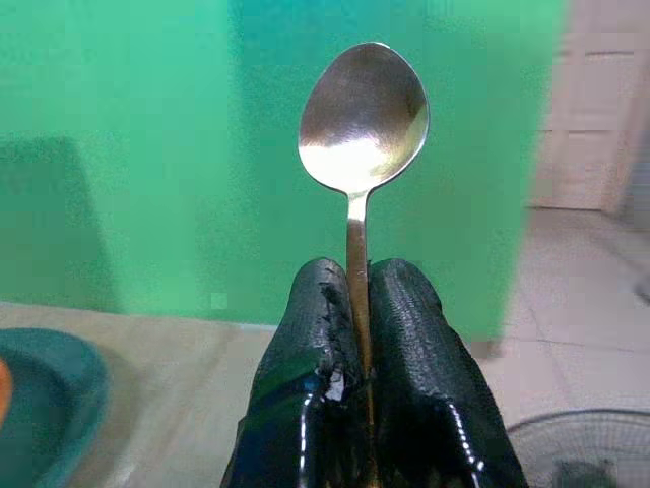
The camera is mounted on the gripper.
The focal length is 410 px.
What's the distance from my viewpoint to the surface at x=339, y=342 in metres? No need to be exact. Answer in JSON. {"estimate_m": 0.07}
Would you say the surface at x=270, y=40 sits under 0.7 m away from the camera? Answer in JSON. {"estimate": true}
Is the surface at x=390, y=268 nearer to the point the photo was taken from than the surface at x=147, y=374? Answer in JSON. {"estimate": true}
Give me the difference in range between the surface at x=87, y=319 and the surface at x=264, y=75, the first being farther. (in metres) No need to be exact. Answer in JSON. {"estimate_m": 0.12}
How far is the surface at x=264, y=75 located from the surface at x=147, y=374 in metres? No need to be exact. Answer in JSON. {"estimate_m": 0.27}
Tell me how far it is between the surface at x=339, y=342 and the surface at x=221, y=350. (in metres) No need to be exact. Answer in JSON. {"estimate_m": 0.34}
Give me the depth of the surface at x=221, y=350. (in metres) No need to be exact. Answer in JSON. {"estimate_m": 0.38}
